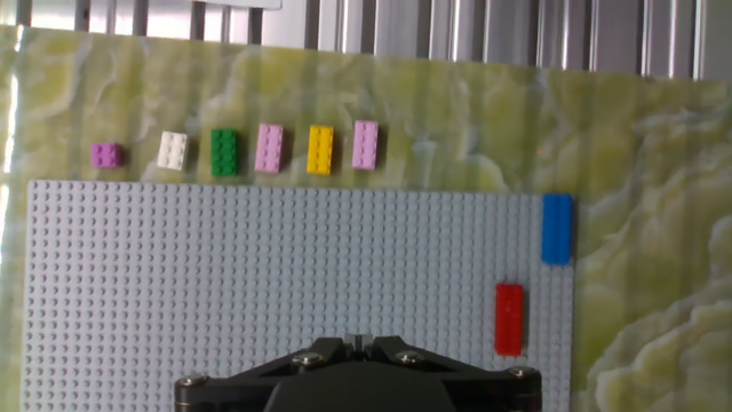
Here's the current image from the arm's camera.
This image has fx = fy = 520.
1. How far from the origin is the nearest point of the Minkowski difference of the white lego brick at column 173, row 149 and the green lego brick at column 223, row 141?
1.7 cm
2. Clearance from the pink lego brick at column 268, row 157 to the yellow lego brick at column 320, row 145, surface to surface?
1.7 cm
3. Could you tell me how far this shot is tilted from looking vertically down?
2°
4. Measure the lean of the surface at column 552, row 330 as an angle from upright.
89°
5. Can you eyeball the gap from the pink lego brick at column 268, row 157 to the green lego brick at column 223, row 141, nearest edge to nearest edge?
1.2 cm
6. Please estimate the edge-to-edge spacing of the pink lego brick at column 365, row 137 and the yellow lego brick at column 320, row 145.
1.4 cm
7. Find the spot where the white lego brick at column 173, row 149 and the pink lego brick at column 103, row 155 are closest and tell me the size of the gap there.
2.6 cm
